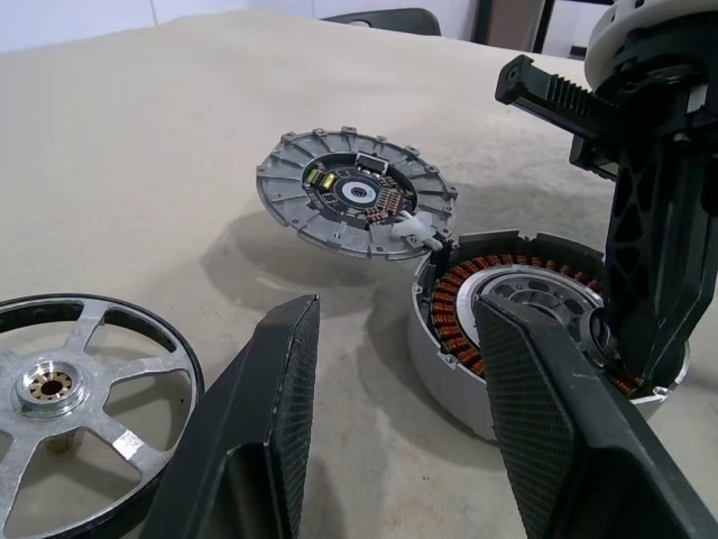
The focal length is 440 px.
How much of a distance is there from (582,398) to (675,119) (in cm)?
11.1

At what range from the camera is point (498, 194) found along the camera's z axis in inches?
10.67

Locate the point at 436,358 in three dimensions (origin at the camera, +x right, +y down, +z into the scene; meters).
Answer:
(0.025, 0.026, 0.138)

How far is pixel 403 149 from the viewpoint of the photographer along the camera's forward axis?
21.3 cm

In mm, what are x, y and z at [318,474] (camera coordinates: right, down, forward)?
(-12, 61, 135)

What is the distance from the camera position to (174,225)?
23.3 centimetres

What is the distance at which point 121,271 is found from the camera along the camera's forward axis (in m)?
0.203

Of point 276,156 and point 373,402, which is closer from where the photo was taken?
point 373,402

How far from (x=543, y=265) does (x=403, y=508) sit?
11.0 centimetres

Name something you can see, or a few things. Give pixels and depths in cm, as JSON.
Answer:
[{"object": "lid", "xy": [353, 193], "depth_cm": 19.1}, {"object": "housing", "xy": [447, 380], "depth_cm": 13.8}]

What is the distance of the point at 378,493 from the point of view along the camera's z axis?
0.132 metres

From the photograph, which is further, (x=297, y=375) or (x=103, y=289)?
(x=103, y=289)

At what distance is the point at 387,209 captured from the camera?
18.8 cm

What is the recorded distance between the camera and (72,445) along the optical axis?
5.35 inches

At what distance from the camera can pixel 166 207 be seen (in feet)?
0.807

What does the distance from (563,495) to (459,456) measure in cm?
8.2

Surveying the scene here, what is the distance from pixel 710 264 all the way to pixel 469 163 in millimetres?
195
